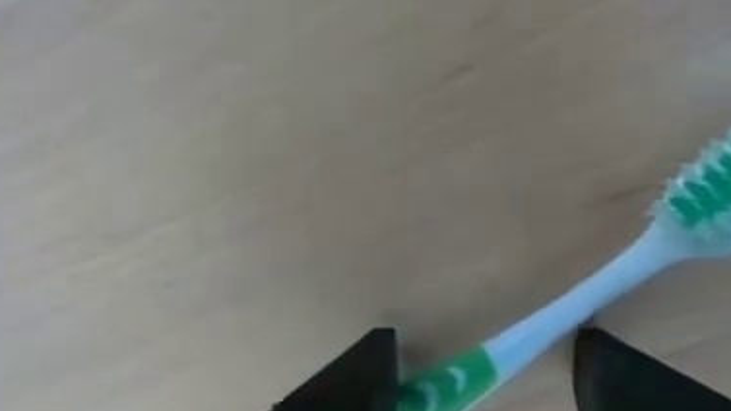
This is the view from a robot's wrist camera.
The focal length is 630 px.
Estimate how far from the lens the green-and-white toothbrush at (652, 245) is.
8.9 cm or so.
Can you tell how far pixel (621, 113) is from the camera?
Pixel (621, 113) sits about 8.7 cm away.
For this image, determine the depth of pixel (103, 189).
About 10.8 cm from the camera.
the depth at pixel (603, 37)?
I'd say 8.5 cm.
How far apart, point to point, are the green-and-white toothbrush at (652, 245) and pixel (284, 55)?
Around 6.1 cm.
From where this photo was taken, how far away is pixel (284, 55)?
Maybe 9.5 cm.
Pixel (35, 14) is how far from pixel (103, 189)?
Around 2.7 cm, point to point.
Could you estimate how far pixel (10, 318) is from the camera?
Estimated at 11.9 cm.
